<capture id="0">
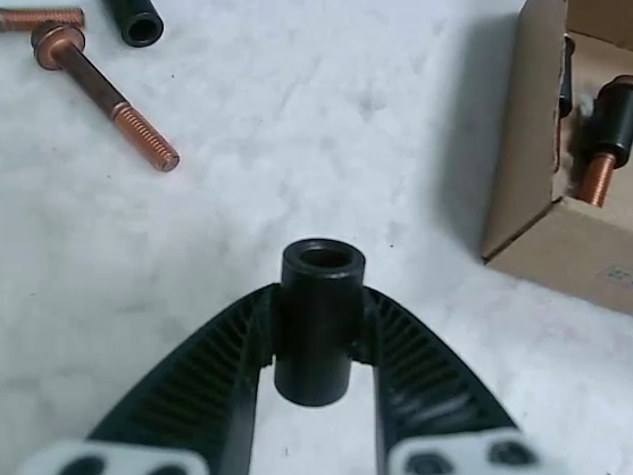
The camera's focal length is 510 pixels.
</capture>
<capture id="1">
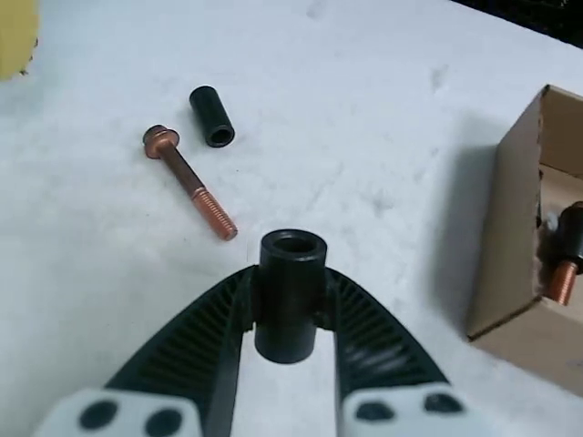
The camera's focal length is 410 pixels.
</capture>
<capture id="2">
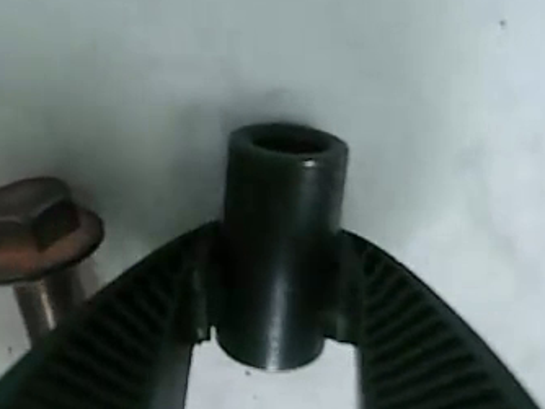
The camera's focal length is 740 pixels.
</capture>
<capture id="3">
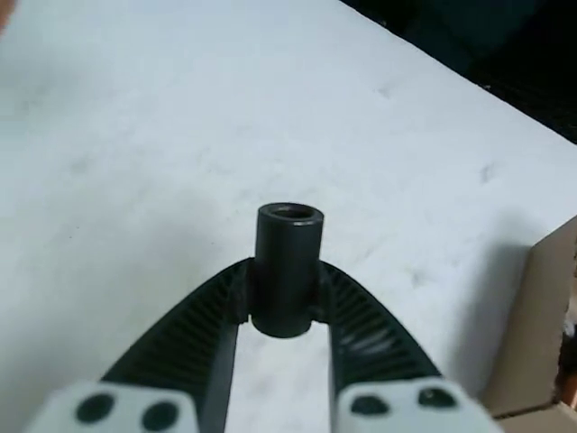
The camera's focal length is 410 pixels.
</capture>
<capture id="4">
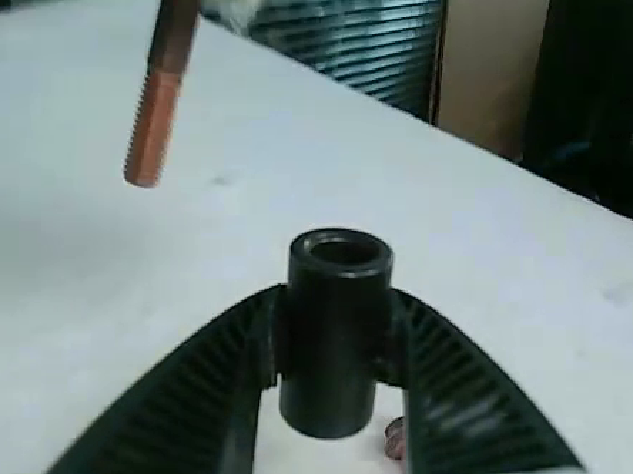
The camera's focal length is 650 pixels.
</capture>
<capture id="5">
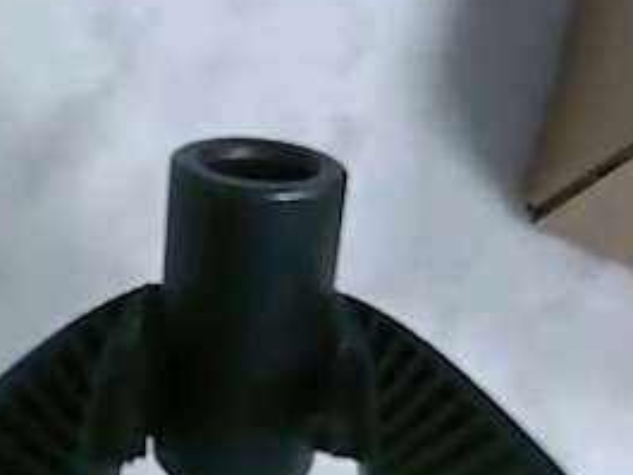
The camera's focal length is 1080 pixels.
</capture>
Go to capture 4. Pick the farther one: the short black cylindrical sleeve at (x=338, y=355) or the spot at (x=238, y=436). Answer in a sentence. The farther one is the short black cylindrical sleeve at (x=338, y=355).
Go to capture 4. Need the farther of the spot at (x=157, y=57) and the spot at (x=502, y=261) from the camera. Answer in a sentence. The spot at (x=502, y=261) is farther.
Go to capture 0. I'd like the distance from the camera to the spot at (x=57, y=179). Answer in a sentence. It's roughly 19.2 cm from the lens.
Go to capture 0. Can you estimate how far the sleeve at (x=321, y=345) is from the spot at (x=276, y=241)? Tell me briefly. Around 7.1 cm, point to point.
